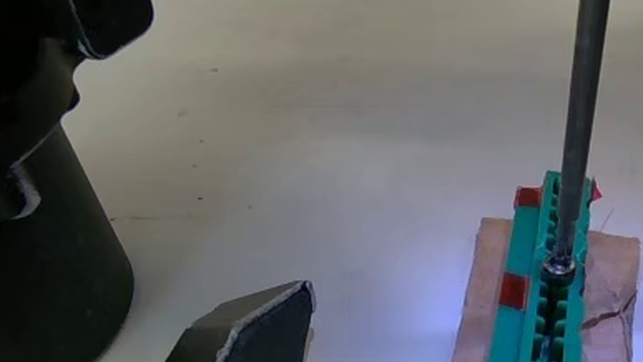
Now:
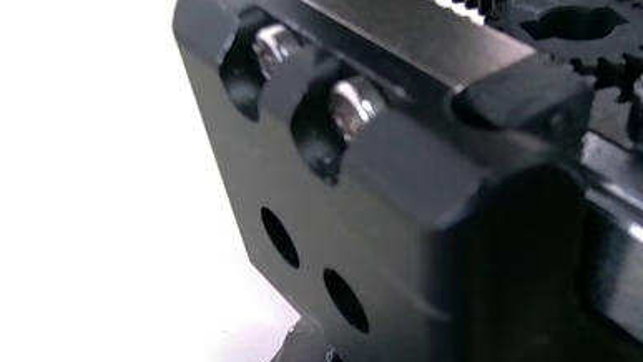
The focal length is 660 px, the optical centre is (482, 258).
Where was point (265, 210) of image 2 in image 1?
out of view
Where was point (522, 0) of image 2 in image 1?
out of view
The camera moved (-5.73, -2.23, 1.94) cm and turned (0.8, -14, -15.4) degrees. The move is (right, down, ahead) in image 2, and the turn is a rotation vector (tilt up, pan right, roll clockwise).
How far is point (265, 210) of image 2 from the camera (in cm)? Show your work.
Same point in image 1: out of view, so can't triangulate
Depth by eye ≈ 5.7 cm
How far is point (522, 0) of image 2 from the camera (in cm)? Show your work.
Same point in image 1: out of view, so can't triangulate
Depth by eye ≈ 6.3 cm
